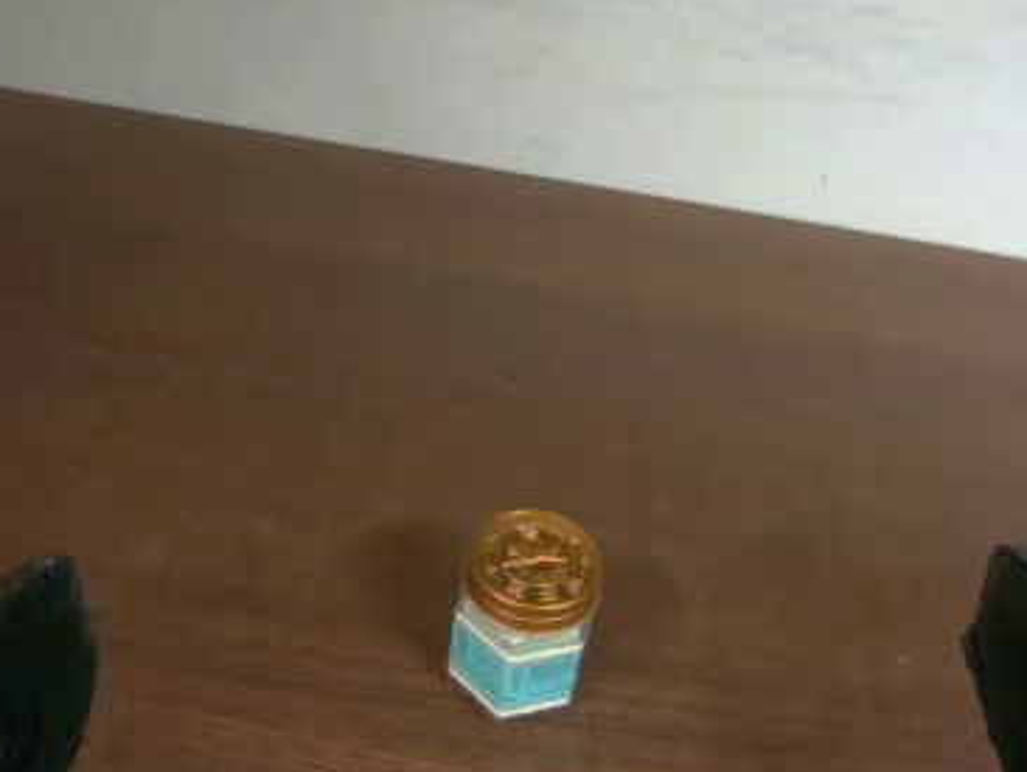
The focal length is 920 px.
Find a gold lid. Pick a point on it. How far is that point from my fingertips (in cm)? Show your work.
Where the fingertips would meet: at (534, 600), depth ≈ 9.5 cm
Gold lid: at (534, 557), depth ≈ 26.6 cm
Ahead = object depth - fingertip depth = 26.6 - 9.5 = 17.1 cm
Right of the fingertips ≈ -0.2 cm
Down from the fingertips ≈ 4.8 cm
Distance = √(ahead² + right² + down²) = √(17.1² + (-0.2)² + 4.8²) = 17.8 cm
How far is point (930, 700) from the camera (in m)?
0.302
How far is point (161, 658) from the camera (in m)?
0.278
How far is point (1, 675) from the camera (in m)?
0.079
